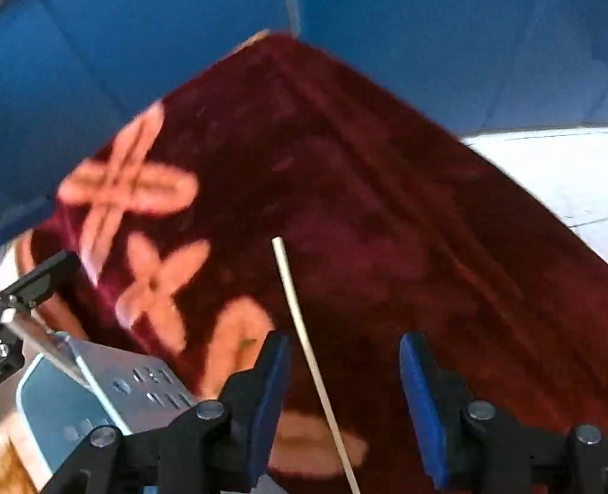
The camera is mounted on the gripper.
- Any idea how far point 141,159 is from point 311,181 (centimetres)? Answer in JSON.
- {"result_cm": 16.5}
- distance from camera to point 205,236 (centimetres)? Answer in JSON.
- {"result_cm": 28.2}
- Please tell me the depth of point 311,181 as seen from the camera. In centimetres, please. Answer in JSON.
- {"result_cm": 28.5}
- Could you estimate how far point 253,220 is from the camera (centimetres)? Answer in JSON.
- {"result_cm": 28.0}
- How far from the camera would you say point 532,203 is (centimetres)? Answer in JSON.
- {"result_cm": 25.7}
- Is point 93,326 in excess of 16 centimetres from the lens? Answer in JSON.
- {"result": true}
